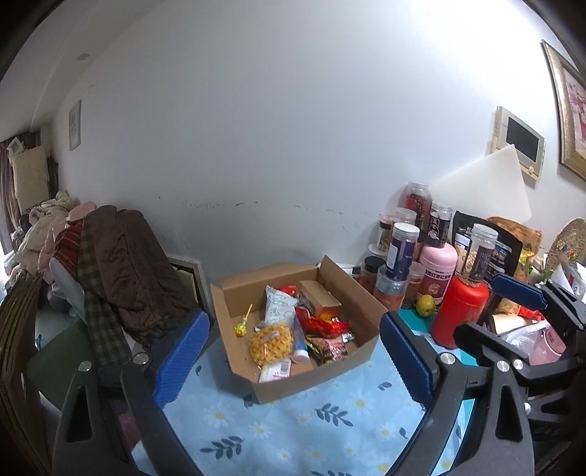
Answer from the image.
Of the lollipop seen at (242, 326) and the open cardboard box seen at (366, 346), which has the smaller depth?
the open cardboard box
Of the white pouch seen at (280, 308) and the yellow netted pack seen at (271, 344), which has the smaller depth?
the yellow netted pack
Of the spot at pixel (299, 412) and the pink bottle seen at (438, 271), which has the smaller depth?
the spot at pixel (299, 412)
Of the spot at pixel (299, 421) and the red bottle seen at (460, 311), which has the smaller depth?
the spot at pixel (299, 421)
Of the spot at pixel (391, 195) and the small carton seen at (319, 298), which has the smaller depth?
the small carton seen at (319, 298)
